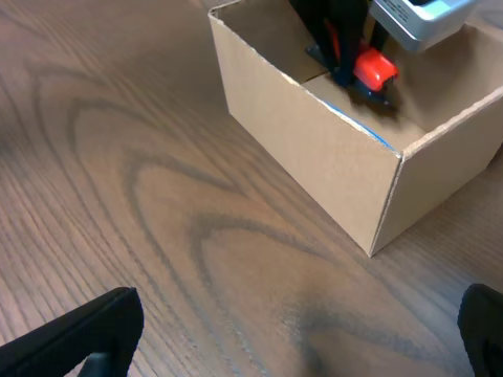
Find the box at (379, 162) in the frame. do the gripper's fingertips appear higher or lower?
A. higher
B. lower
B.
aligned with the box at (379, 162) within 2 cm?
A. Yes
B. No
B.
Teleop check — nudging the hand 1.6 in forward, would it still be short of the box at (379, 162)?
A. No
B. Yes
B.
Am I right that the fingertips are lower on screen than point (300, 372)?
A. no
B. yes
A.
